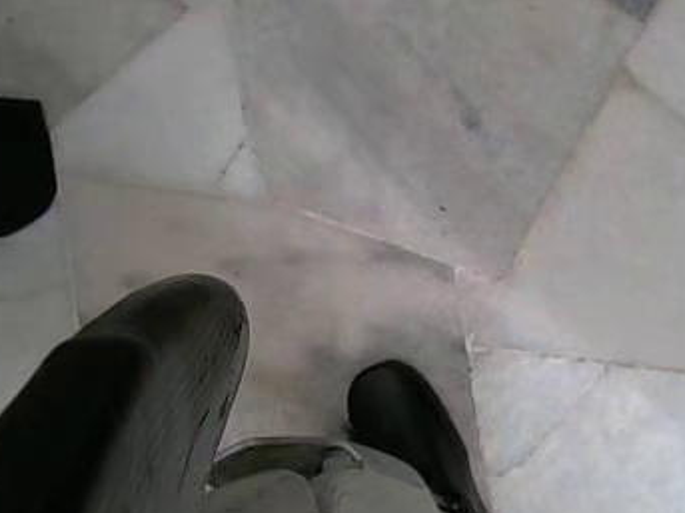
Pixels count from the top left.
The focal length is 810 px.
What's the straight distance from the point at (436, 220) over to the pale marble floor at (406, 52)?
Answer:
Around 13.3cm, point to point.
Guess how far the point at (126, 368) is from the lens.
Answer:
Its depth is about 7.2cm.
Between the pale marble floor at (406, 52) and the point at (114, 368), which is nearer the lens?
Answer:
The point at (114, 368) is the nearer one.
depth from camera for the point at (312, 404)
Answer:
Close to 63.9cm.
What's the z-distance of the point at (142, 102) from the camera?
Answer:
Somewhere near 66.7cm.
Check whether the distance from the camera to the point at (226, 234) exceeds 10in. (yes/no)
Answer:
yes
